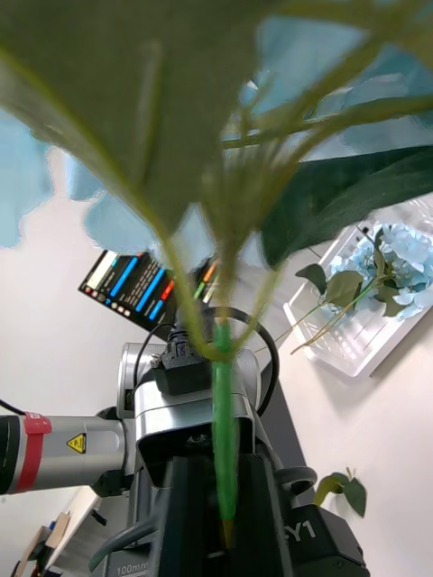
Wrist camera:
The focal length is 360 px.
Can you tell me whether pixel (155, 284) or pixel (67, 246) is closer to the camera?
pixel (155, 284)
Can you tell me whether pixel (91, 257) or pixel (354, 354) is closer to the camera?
pixel (354, 354)
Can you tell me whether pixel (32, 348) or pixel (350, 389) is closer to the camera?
pixel (350, 389)
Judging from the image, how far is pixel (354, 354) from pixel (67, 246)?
2.04 metres
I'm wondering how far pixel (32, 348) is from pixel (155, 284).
1.17 metres
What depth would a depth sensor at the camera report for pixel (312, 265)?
0.81 metres
